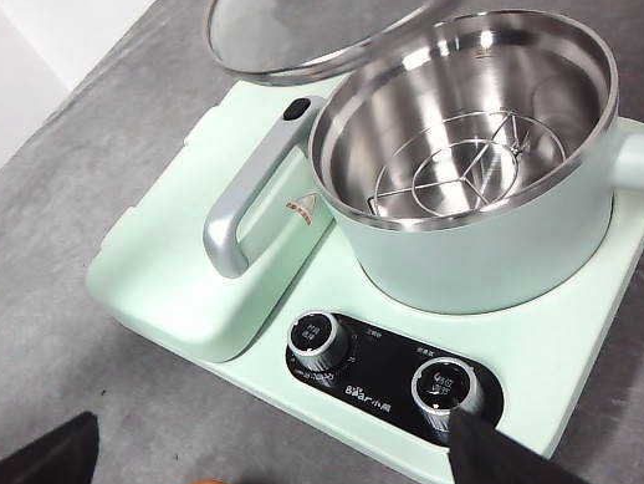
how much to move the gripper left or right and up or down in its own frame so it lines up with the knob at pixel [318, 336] Go 2.7 centimetres right and 7.2 centimetres down.
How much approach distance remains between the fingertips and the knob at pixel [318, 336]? 19.8 centimetres from the fingertips.
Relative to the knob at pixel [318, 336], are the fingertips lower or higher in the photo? In the photo, the fingertips appear lower than the knob at pixel [318, 336].
